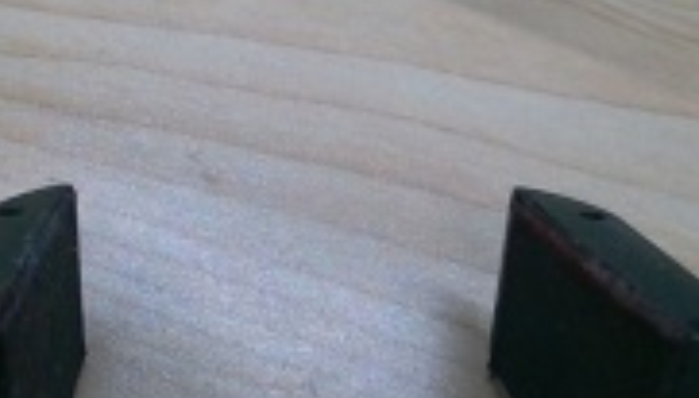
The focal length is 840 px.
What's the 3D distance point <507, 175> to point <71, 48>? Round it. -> Looks like 7 cm.
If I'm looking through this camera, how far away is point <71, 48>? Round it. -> Its depth is about 13 cm.
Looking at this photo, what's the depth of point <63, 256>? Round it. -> Close to 8 cm.
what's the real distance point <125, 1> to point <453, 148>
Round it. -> Around 6 cm.
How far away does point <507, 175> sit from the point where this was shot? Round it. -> It's about 13 cm away.
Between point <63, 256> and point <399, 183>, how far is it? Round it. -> Roughly 5 cm.
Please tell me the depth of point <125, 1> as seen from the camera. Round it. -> 13 cm, roughly.
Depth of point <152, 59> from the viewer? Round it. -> Roughly 13 cm from the viewpoint.
